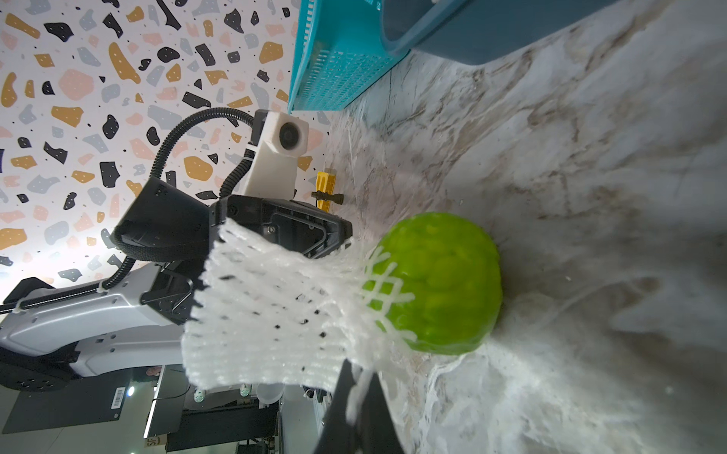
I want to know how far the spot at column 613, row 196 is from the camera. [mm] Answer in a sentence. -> In camera coordinates, the spot at column 613, row 196 has a depth of 97 millimetres.
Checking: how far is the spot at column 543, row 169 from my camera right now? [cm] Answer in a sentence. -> The distance between the lens and the spot at column 543, row 169 is 12.3 centimetres.
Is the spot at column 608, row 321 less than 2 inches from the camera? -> no
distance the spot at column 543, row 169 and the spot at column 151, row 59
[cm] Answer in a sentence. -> A straight line from the spot at column 543, row 169 to the spot at column 151, row 59 would be 77.3 centimetres long.
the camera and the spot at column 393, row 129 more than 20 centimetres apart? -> yes
